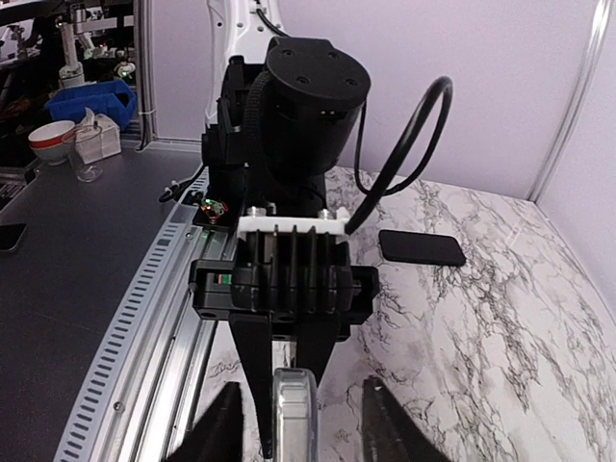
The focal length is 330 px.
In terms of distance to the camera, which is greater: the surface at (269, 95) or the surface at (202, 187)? the surface at (202, 187)
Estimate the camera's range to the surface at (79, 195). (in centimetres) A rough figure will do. approximately 53 centimeters
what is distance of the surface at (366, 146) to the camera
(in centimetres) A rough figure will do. approximately 74 centimeters
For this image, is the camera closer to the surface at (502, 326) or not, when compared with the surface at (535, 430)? no
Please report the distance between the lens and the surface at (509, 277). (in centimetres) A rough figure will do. approximately 49 centimeters
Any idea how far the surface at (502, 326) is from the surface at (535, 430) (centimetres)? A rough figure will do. approximately 16 centimeters
